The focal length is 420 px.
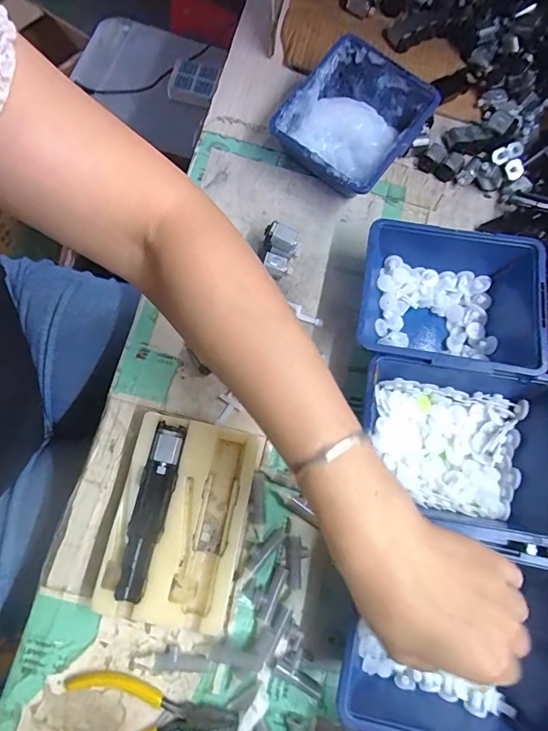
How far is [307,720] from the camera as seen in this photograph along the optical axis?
0.943 ft

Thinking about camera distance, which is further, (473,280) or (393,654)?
(473,280)

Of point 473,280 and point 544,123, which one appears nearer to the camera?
point 473,280

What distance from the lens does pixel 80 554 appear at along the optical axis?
301 millimetres

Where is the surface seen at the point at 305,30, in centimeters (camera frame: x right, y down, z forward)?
(3.3, -35.9, 46.8)

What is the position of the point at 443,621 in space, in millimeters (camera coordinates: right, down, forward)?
(82, 124, 205)

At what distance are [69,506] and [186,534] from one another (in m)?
0.092

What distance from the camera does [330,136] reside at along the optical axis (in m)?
0.421

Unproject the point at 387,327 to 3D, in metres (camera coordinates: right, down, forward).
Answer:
(0.100, -0.033, 0.378)

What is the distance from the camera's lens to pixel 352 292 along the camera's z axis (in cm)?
39.5

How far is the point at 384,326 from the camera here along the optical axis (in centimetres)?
37.8

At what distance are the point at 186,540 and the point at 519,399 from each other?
27.5cm

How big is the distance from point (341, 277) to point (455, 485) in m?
0.203

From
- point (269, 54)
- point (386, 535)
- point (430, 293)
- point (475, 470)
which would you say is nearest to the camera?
point (386, 535)

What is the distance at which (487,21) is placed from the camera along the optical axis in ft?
1.629

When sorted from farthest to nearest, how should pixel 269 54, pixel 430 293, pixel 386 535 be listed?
pixel 269 54 > pixel 430 293 > pixel 386 535

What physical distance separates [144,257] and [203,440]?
144mm

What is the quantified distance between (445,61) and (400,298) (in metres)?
0.320

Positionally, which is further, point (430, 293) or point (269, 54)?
point (269, 54)

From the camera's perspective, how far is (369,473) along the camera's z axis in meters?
0.214

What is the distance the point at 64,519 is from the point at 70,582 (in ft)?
0.145

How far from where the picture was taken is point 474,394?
0.343 m

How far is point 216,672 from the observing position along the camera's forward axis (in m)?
0.290
